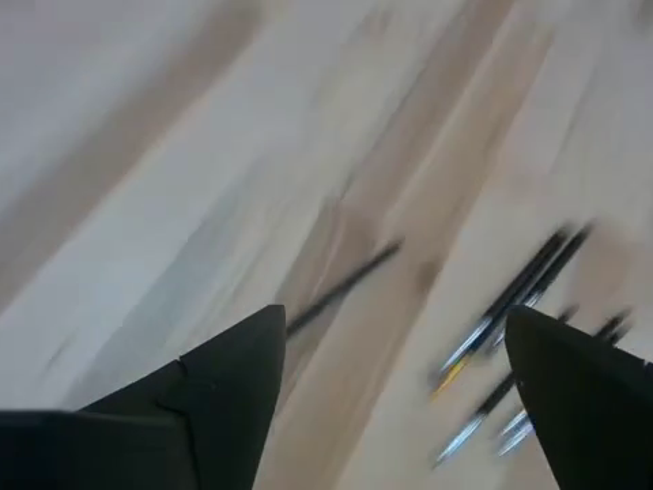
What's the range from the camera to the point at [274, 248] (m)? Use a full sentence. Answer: From the viewpoint of this photo, the point at [274, 248] is 0.246 meters away.
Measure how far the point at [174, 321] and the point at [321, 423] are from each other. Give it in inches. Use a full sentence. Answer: Going straight from the point at [174, 321] to the point at [321, 423] covers 3.6 inches.
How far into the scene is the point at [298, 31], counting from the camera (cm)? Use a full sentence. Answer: Measured from the camera, the point at [298, 31] is 28.7 centimeters away.
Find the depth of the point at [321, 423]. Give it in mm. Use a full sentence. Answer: The distance from the camera to the point at [321, 423] is 228 millimeters.
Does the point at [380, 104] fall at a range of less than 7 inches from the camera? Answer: nope
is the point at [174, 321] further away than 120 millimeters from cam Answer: yep
